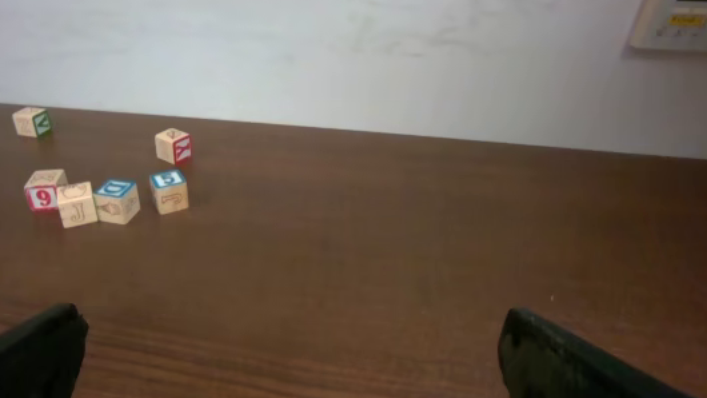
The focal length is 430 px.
What direction, left or right, puts the gripper in line with the pale block located at (78, 214)? Reply in plain English. -> That's left.
remaining gripper advance to the pale block located at (78, 214)? Reply in plain English. -> Still 27.7 cm.
